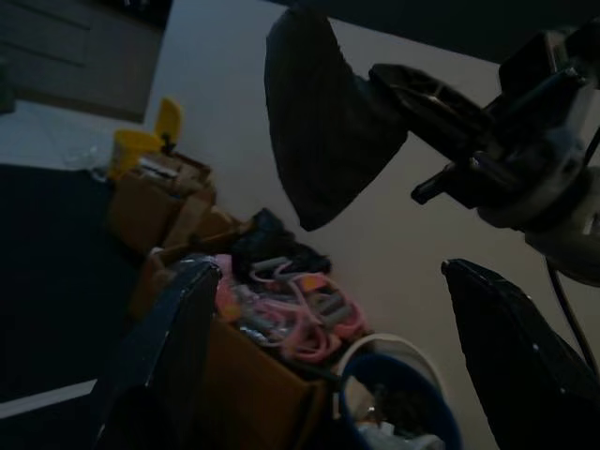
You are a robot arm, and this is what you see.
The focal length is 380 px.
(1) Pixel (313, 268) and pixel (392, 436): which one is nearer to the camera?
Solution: pixel (392, 436)
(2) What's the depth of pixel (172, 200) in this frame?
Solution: 1169mm
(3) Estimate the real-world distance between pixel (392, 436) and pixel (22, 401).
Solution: 747mm
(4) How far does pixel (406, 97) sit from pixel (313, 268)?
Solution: 838mm
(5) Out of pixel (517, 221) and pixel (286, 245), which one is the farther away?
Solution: pixel (286, 245)
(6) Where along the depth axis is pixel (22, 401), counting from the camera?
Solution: 748mm
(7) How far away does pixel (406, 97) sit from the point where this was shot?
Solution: 208mm
